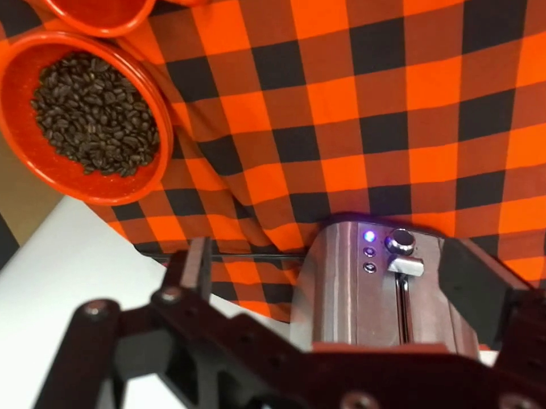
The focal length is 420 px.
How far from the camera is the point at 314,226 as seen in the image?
45.9 cm

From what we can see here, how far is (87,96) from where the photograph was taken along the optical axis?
372 mm

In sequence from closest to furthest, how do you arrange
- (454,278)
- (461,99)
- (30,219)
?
1. (454,278)
2. (461,99)
3. (30,219)

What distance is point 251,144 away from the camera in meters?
0.40

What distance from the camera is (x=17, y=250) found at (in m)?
0.90

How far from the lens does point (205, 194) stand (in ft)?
1.50

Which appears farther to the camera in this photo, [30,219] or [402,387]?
[30,219]

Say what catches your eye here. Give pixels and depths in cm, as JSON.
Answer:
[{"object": "round red bowl", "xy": [15, 116], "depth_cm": 37.7}]

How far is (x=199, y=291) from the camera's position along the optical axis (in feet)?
0.40

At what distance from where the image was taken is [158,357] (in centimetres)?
11.2

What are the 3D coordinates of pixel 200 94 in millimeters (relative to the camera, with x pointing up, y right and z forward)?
(100, -66, 376)

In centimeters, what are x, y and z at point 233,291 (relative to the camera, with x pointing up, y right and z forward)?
(-11.9, -5.4, 56.4)

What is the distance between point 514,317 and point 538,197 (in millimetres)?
348

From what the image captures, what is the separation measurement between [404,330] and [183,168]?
0.26 metres

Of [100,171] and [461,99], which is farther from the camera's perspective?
[100,171]

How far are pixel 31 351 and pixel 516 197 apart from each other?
0.77 m

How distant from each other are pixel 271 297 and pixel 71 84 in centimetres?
35.0

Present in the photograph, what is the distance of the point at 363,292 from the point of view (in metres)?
0.37
